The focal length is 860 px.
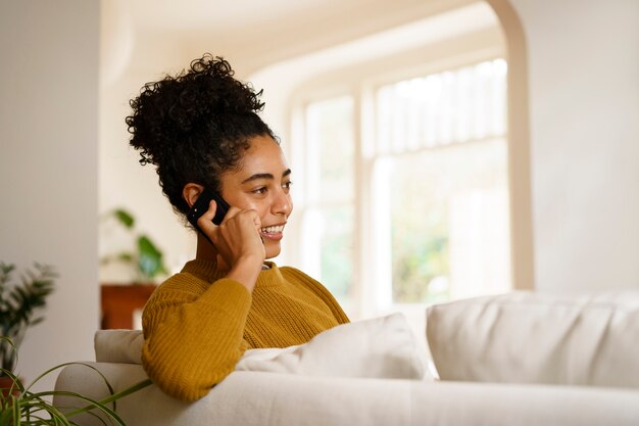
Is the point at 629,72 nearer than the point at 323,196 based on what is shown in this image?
Yes

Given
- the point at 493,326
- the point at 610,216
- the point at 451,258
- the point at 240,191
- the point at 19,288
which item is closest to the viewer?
the point at 493,326

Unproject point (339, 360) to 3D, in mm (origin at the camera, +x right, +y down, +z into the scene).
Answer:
(28, 207, 1210)

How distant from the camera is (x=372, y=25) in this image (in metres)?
7.18

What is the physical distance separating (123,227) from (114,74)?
5.62 feet

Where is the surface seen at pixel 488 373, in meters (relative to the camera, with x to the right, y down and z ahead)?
(0.20, 0.19, 1.02)

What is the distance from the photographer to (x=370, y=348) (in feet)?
3.93

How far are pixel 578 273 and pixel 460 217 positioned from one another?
135 inches

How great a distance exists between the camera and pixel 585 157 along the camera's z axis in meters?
4.40

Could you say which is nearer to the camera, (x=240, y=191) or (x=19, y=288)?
(x=240, y=191)

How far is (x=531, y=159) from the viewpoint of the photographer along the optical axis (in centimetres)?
447

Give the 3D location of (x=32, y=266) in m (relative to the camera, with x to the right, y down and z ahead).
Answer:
(-1.27, 0.24, 3.82)

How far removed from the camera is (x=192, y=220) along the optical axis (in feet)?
6.19

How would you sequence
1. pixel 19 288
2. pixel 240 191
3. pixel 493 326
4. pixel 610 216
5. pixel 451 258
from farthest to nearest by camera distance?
pixel 451 258, pixel 610 216, pixel 19 288, pixel 240 191, pixel 493 326

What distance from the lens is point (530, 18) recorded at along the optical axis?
4.54 m

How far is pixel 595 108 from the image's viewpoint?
441cm

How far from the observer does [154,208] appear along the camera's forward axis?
841 cm

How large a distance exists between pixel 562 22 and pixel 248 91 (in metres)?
2.96

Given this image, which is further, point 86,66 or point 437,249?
point 437,249

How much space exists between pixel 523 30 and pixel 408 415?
3855mm

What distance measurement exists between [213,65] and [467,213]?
5923 mm

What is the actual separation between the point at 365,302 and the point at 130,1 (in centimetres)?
346

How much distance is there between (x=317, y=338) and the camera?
1.26 m
